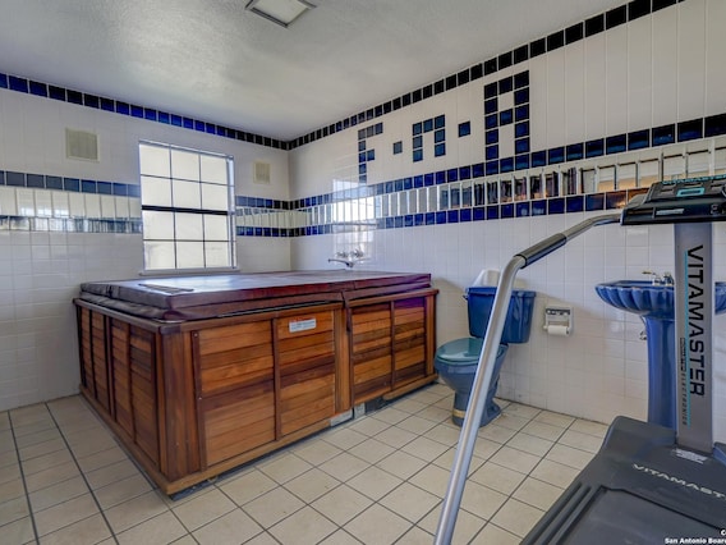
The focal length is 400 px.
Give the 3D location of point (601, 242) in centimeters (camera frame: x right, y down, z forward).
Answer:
(157, -20, 264)

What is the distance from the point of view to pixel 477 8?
2501 mm

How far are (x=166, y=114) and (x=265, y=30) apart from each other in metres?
1.90

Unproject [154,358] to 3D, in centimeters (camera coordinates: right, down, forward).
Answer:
(-107, 44, 207)

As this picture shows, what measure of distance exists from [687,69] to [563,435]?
2.30 metres

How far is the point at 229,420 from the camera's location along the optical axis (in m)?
2.20

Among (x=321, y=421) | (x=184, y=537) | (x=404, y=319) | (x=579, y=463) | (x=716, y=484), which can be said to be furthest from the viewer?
(x=404, y=319)

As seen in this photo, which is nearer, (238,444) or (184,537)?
(184,537)

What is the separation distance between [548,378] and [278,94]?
3.29m

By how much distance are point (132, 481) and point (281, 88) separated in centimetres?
312

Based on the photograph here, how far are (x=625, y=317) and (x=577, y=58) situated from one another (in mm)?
1758

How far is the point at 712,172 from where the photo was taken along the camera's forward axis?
2.27m

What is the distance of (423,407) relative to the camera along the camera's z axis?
3.10 meters

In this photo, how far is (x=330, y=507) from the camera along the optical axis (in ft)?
6.34

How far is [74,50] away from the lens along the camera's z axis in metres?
2.85

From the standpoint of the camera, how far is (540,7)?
2508 mm

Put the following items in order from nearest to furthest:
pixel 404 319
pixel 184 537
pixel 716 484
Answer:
1. pixel 716 484
2. pixel 184 537
3. pixel 404 319

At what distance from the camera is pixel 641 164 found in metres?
2.49

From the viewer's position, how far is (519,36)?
9.32 ft

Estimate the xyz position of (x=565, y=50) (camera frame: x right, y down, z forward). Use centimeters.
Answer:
(139, -152, 275)

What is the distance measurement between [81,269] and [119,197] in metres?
0.73

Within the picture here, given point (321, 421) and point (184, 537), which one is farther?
point (321, 421)

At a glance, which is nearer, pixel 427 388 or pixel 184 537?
pixel 184 537
